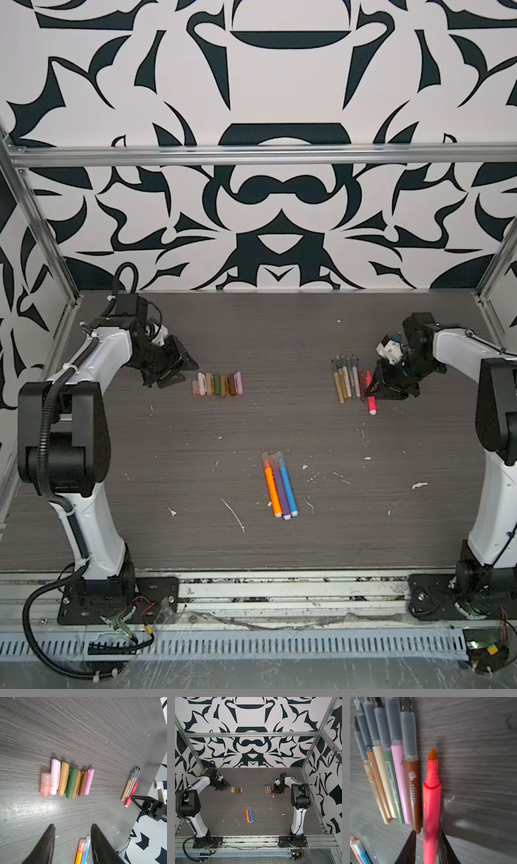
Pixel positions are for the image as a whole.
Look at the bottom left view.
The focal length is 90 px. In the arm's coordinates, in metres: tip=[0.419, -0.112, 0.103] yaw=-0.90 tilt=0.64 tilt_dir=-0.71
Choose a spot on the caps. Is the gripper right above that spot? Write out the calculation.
Caps: pixel (68, 780)
Where the gripper would land: (43, 796)
Error right in the image ≈ 0.053 m
Error up in the image ≈ 0.010 m
Image right, in the arm's axes = (cos(yaw), sin(yaw)) = (cos(-0.90), sin(-0.90)) = (0.622, -0.783)
Image up, in the arm's axes = (-sin(yaw), cos(yaw)) = (0.783, 0.622)
Move = error right × image right + error up × image up = 0.053 × (0.622, -0.783) + 0.010 × (0.783, 0.622) = (0.041, -0.035) m
Target = tip + move = (0.419, -0.112) + (0.041, -0.035) = (0.460, -0.147) m
Length of the move = √(0.041² + (-0.035)²) = 0.054 m
Lined up (within 0.02 m)? 0.054 ≥ 0.02, so no
